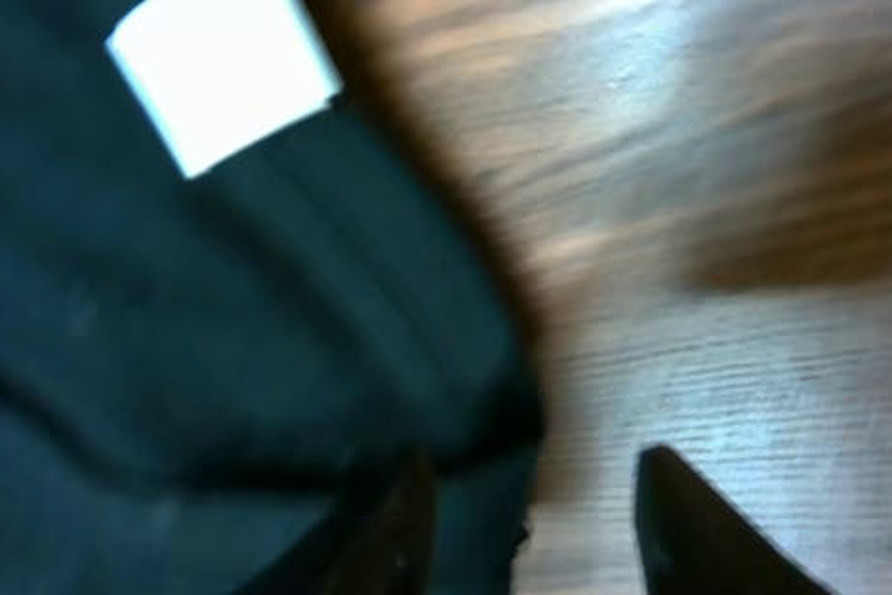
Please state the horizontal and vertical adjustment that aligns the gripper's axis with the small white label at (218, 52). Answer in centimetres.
left by 6.8 / up by 5.5
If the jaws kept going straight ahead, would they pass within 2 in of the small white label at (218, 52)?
no
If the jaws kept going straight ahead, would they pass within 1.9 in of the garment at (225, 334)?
no
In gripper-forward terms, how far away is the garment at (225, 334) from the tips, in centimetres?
6.5
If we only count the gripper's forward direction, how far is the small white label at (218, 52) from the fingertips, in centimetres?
6.6
